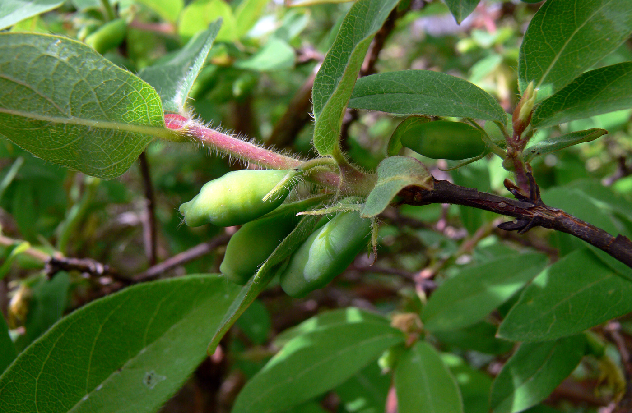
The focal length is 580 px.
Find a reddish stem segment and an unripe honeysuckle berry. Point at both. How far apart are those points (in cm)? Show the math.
Reddish stem segment: at (230, 144), depth ≈ 8.9 cm
Unripe honeysuckle berry: at (235, 198), depth ≈ 8.1 cm
Gap in the image plane ≈ 0.9 cm
Depth gap = 8.9 - 8.1 = 0.8 cm
Total distance = sqrt(gap in the image plane^2 + depth gap^2) = sqrt(0.9^2 + 0.8^2) = 1.2 cm
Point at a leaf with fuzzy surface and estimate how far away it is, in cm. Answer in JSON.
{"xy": [181, 70], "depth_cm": 11.6}
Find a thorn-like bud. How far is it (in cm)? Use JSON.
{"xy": [524, 110], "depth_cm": 9.2}
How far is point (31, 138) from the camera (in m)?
0.08
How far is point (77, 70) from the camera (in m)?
0.08
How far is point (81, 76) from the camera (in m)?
0.08
